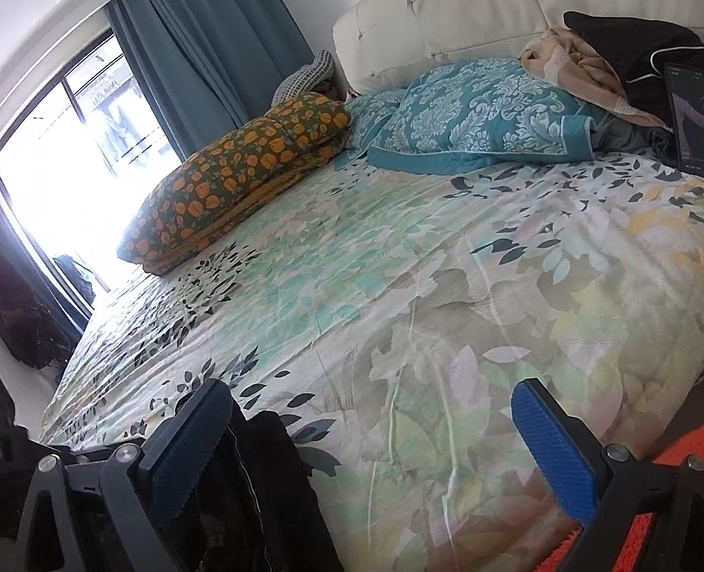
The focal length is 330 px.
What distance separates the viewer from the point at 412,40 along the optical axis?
0.845 m

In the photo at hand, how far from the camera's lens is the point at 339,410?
287 mm

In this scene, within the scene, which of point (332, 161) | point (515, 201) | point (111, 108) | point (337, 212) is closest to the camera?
point (515, 201)

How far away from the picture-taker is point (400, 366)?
0.950 ft

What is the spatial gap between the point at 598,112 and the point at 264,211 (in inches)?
38.15

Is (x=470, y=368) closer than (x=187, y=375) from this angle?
Yes

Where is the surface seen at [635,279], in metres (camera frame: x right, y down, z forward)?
(0.237, -0.006, 0.205)

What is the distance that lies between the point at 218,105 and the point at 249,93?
0.926 ft

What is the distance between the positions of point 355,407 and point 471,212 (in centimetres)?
30.7

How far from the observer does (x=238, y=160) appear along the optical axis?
1014 mm

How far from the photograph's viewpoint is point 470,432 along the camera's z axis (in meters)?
0.207

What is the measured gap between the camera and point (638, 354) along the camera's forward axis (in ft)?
0.544

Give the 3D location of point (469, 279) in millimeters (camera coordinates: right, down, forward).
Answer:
(121, -6, 331)

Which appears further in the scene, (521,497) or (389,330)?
(389,330)

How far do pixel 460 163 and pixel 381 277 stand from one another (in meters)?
0.310

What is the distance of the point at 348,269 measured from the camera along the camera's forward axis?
49.4 cm

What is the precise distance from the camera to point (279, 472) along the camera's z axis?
23.8 centimetres

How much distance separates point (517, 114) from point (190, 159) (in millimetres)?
1082

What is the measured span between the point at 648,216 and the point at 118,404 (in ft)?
2.926

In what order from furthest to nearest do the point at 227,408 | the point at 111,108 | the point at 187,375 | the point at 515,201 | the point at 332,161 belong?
the point at 111,108, the point at 332,161, the point at 187,375, the point at 515,201, the point at 227,408

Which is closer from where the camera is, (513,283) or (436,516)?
(436,516)

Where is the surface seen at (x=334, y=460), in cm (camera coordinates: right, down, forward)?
(-1.6, 14.3, 24.6)

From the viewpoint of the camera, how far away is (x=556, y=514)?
0.464ft
